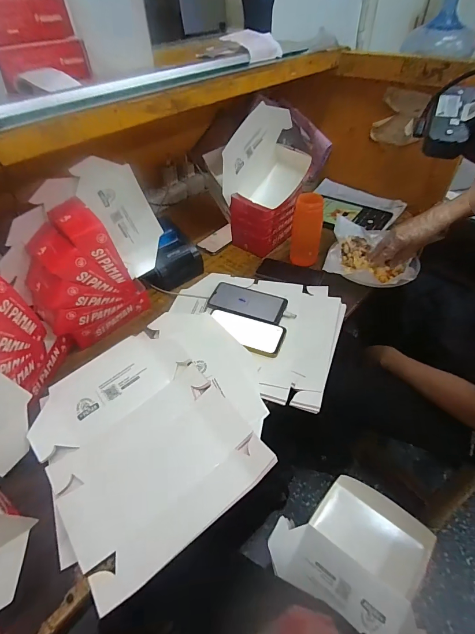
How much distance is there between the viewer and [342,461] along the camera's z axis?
1.124 meters

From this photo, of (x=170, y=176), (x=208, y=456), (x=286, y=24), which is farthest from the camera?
(x=286, y=24)

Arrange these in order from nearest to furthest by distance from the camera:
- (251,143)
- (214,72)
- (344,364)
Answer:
(214,72), (251,143), (344,364)

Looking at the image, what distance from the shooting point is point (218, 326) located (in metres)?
0.662

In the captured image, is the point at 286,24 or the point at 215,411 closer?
the point at 215,411

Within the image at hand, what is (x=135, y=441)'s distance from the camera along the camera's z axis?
53.6 cm

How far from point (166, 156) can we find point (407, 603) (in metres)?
1.199

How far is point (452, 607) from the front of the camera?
98.3 centimetres

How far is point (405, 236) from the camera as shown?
0.746 m

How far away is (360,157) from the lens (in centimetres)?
102.3

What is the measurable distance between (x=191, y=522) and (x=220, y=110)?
1.156m

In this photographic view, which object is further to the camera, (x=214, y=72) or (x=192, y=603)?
(x=214, y=72)

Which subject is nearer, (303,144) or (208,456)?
(208,456)

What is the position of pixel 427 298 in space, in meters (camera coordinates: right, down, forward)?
(0.522, -0.050, 0.894)

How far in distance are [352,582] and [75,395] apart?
21.73 inches

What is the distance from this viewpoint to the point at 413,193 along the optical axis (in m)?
0.984

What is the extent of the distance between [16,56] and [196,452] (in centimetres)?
78.0

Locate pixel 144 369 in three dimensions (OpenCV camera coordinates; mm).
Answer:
(-171, 97, 598)

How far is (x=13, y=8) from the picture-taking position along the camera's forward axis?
1.919ft

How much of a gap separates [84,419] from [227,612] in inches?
15.51

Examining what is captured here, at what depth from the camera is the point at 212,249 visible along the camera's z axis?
2.965ft

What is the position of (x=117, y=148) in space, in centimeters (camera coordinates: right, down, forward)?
(-35.0, -49.0, 94.8)

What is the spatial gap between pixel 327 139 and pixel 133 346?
2.932ft
